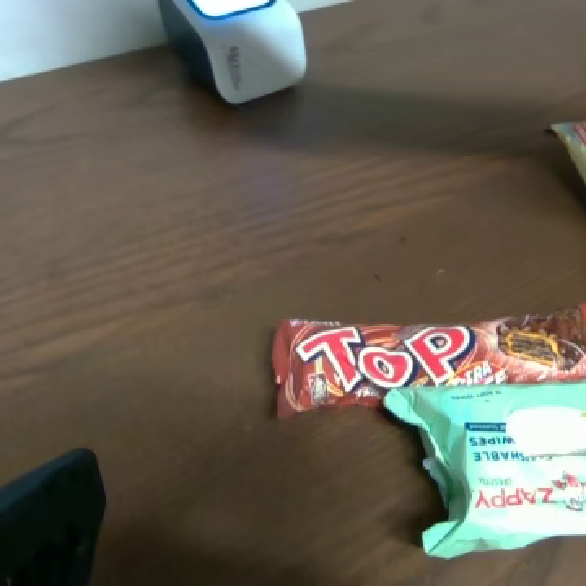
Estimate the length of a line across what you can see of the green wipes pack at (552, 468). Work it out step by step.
True span ~ 5.9 cm
Endpoints: (541, 384), (562, 534)
Span in the image = sqrt((562 - 541)**2 + (534 - 384)**2) = 151 px
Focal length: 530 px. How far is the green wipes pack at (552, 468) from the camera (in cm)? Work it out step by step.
Distance from the camera = focal length * true span / span in the image = 530 * 5.9 / 151 = 20.7 cm
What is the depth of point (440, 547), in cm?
20.2
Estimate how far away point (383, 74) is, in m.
0.489
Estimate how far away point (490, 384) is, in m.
0.229
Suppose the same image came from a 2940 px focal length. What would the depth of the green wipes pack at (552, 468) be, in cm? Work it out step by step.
Distance from the camera = focal length * true span / span in the image = 2940 * 5.9 / 151 = 114.9 cm
